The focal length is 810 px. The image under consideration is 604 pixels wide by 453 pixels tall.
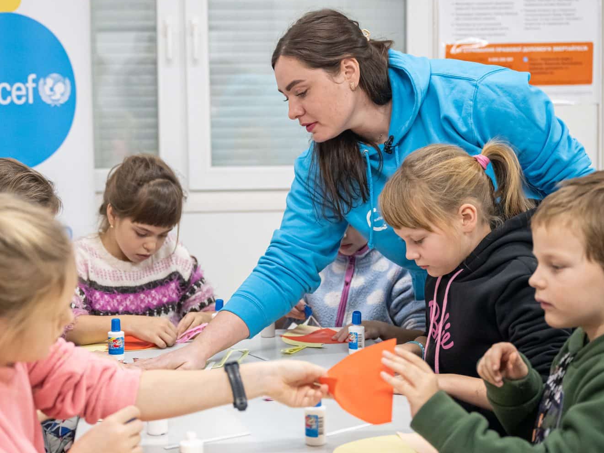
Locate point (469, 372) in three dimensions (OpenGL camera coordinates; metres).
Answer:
(0.39, -0.34, -1.89)

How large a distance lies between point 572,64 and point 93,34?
2452 millimetres

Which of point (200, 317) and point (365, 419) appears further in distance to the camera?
point (200, 317)

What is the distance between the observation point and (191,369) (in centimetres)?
203

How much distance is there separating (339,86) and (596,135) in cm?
246

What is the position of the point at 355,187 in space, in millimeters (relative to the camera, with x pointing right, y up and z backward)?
(157, 116, -2414)

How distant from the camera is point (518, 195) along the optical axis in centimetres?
200

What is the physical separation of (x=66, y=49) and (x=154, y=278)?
3.99 feet

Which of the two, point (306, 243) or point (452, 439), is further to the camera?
point (306, 243)

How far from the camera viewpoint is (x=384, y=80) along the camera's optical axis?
240 cm

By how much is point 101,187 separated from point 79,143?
0.54m

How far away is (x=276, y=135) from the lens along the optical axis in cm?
421

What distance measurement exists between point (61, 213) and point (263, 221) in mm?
1123

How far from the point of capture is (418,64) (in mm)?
2424

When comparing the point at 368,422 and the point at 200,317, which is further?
the point at 200,317

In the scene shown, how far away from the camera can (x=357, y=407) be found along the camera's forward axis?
1.56 m

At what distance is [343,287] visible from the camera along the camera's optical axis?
10.1 feet

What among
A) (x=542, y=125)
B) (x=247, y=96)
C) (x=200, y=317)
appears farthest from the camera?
(x=247, y=96)

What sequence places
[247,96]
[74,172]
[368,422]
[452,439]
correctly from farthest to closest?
1. [247,96]
2. [74,172]
3. [368,422]
4. [452,439]

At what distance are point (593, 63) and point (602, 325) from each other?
3.23 metres

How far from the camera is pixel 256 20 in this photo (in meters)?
4.13

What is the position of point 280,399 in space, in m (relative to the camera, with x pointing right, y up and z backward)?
(-0.04, -0.34, -1.60)

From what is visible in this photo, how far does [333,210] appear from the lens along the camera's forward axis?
8.10 feet
